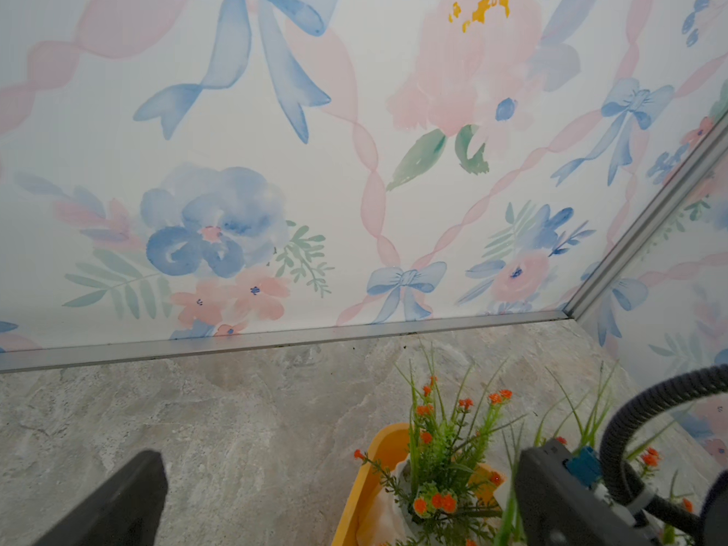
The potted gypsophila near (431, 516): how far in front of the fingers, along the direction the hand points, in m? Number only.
0.087
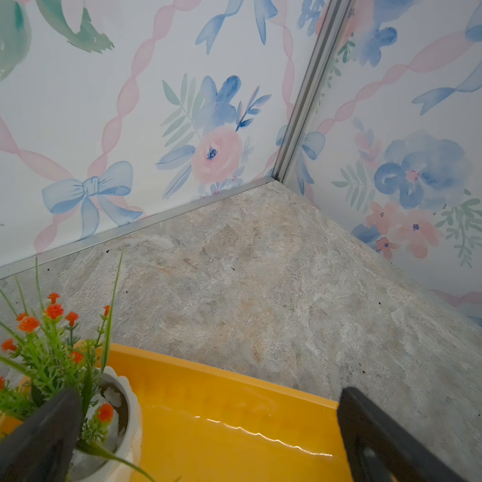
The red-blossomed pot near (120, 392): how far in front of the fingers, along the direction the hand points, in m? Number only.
0.092
